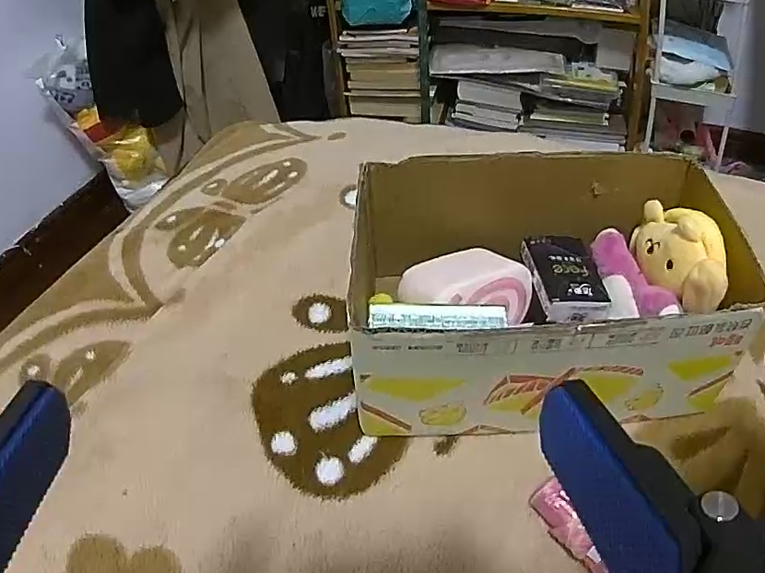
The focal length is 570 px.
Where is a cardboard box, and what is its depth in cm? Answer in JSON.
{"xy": [483, 388], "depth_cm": 28.9}
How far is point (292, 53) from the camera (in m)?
1.284
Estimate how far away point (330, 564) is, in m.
0.272
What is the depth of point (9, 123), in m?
1.145
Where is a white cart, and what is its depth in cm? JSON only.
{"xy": [697, 37], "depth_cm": 97.0}
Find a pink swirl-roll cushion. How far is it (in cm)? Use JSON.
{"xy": [466, 278], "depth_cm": 33.7}
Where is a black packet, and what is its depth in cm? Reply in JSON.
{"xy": [565, 278], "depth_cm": 33.7}
